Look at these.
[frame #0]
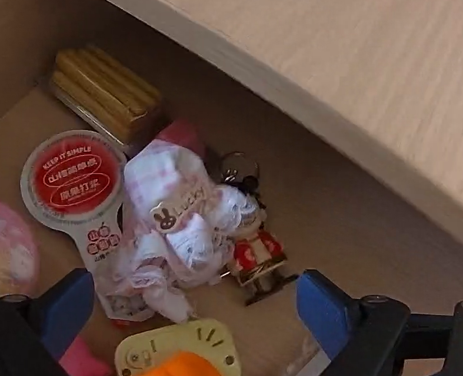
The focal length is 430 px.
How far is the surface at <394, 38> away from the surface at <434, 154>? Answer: ~51 mm
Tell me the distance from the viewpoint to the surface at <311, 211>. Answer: Around 269 mm.
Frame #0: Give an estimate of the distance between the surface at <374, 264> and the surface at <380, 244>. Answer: About 15 mm apart.
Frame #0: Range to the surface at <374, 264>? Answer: It's roughly 261 mm from the lens.
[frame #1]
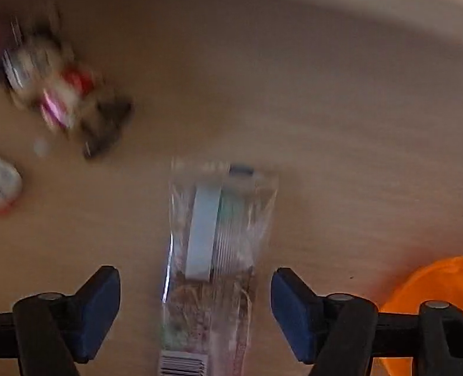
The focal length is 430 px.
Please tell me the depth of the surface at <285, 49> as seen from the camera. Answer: Approximately 223 mm.
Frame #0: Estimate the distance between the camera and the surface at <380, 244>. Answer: I'd say 268 mm.
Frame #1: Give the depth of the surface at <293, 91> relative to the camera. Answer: It's about 221 mm away.
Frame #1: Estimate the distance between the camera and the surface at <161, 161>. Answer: The camera is 214 mm from the surface at <161, 161>.
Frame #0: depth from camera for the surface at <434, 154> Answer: Around 135 mm.
